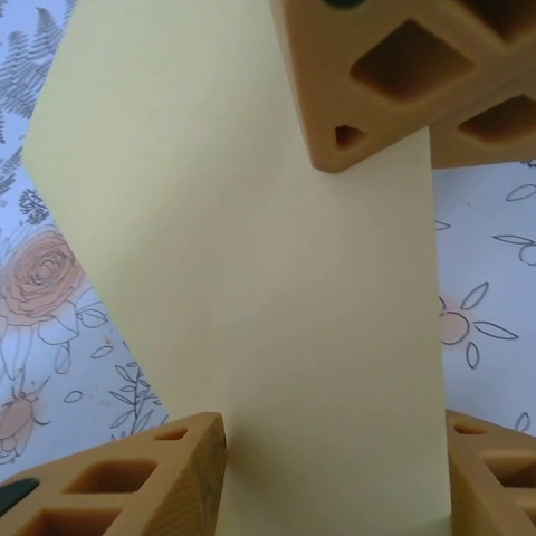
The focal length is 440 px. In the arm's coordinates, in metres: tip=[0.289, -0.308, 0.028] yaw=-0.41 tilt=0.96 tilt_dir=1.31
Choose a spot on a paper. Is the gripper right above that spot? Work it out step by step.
Paper: at (266, 284)
Where the gripper would land: (319, 431)
Offset right in the image ≈ -0.006 m
Offset up in the image ≈ 0.026 m
Image right, in the arm's axes = (cos(yaw), sin(yaw)) = (cos(-0.41), sin(-0.41)) = (0.917, -0.399)
Image up, in the arm's axes = (-sin(yaw), cos(yaw)) = (0.399, 0.917)
Move = offset right * image right + offset up * image up = -0.006 * (0.917, -0.399) + 0.026 * (0.399, 0.917) = (0.005, 0.026) m
Target = tip + move = (0.289, -0.308) + (0.005, 0.026) = (0.294, -0.282) m
Distance to move = sqrt(0.005^2 + 0.026^2) = 0.026 m
Lined up (within 0.02 m)? 0.026 >= 0.02, so no
